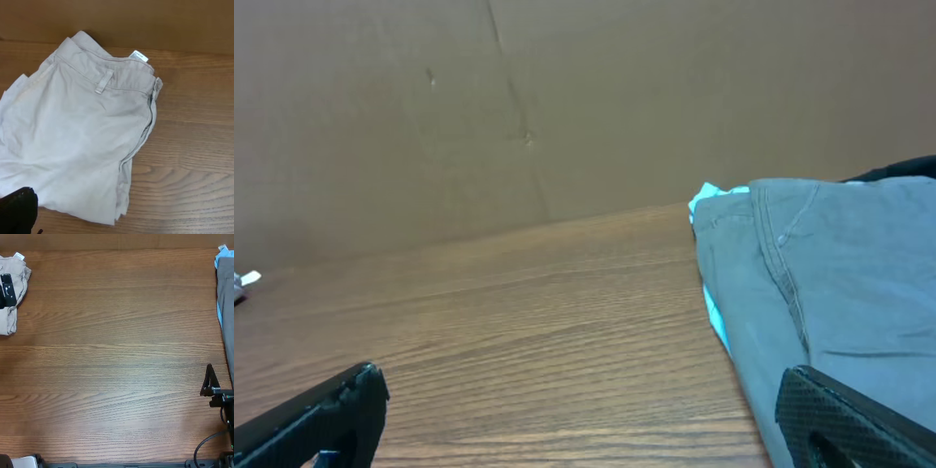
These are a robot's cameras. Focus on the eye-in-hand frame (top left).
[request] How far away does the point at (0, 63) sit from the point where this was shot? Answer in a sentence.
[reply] The depth is 53.1 cm.
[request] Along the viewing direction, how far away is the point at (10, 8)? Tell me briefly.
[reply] 45.3 cm from the camera.
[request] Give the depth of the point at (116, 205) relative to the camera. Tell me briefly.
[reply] 32.9 cm from the camera.
